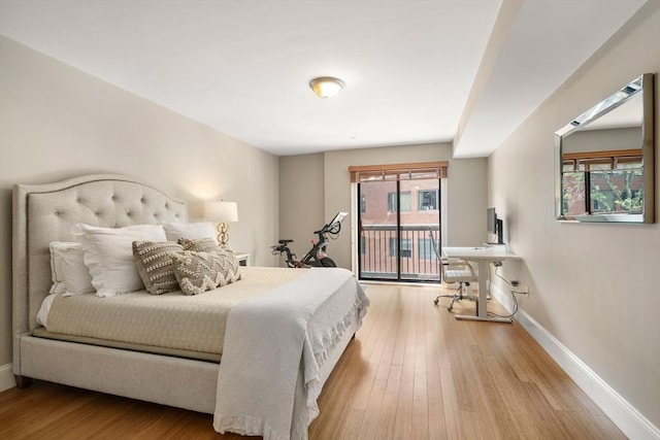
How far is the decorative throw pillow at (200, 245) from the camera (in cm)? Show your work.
Edges: (177, 243), (218, 244)
Real size ≈ 33.1 cm
Apparent size = sqrt((218 - 177)^2 + (244 - 243)^2) = 41 px
Focal length ≈ 320 px
Distance = focal length * real size / apparent size = 320 * 33.1 / 41 = 258.3 cm
